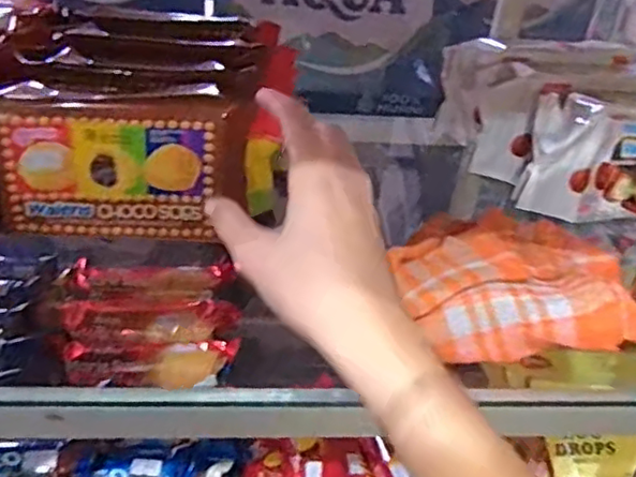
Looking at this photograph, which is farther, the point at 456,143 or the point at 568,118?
the point at 456,143

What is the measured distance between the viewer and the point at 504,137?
536mm

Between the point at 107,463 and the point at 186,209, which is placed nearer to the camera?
the point at 186,209

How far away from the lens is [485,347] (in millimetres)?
353

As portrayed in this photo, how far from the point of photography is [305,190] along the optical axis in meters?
0.303

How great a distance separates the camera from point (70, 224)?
0.424 m

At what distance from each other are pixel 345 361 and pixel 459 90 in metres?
0.375

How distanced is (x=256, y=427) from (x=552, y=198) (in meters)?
0.292

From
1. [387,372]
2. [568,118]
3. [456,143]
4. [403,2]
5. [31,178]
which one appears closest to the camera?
[387,372]

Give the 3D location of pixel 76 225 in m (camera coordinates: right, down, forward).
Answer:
(-0.155, -0.008, 0.425)

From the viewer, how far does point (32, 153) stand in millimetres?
394

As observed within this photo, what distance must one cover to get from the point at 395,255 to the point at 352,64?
70.3cm

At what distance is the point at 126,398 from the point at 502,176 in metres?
0.360

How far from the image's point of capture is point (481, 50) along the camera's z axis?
561mm

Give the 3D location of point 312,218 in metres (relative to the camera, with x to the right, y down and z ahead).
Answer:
(-0.002, -0.009, 0.299)

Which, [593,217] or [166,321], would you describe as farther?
[166,321]

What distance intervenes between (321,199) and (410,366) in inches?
3.32

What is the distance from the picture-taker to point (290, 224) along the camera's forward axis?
0.303 metres

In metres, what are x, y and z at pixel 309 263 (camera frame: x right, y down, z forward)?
(-0.004, 0.011, 0.293)

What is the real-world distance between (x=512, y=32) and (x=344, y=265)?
0.416 meters

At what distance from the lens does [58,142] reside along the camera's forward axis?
1.304 ft

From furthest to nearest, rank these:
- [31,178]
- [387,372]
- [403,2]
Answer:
[403,2], [31,178], [387,372]

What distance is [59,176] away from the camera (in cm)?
40.8
